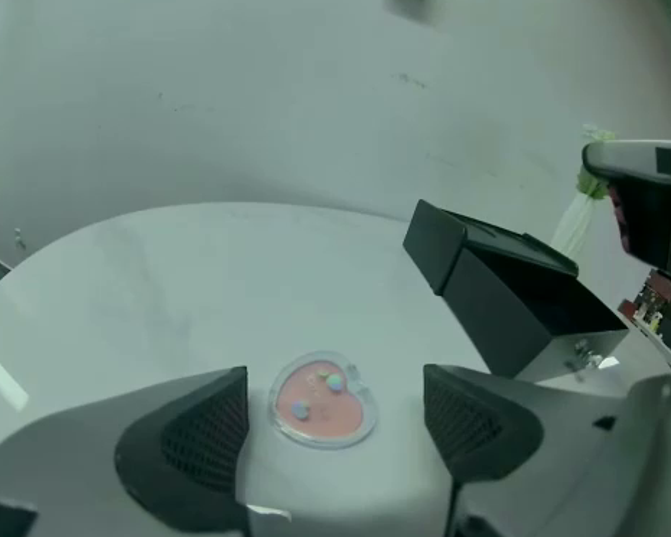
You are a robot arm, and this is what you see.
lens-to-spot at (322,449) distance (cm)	8.8
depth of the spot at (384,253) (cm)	32.2
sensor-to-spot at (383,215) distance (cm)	51.7
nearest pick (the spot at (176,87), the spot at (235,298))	spot at (235,298)
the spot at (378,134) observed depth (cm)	43.0
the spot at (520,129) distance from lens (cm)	39.8
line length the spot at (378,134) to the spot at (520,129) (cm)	38.7
